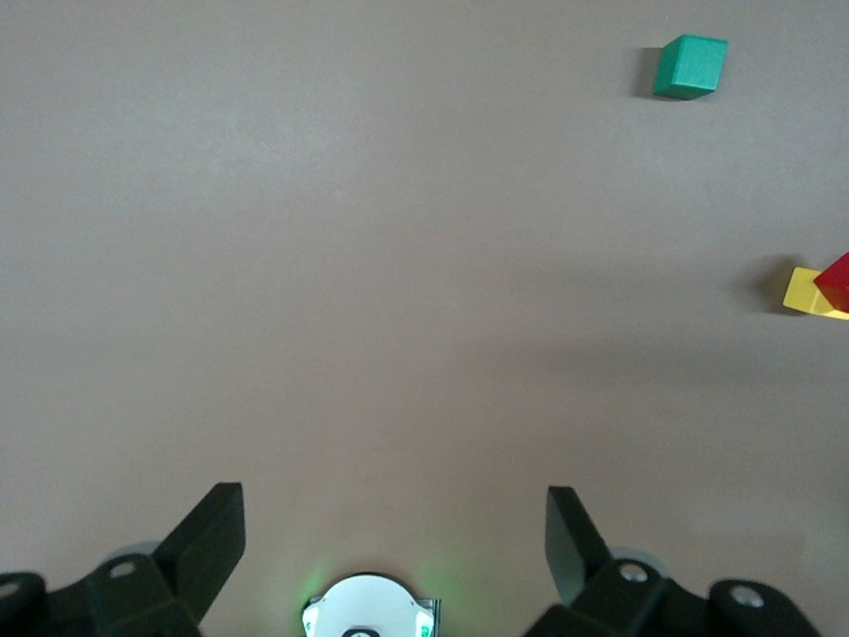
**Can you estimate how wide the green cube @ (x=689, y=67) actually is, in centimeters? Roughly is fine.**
7 cm

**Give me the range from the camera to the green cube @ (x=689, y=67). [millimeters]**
538 mm, roughly.

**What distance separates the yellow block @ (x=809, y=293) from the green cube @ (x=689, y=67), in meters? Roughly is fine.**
I'd say 0.30 m.

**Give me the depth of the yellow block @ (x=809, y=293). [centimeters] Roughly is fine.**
The camera is 61 cm from the yellow block @ (x=809, y=293).

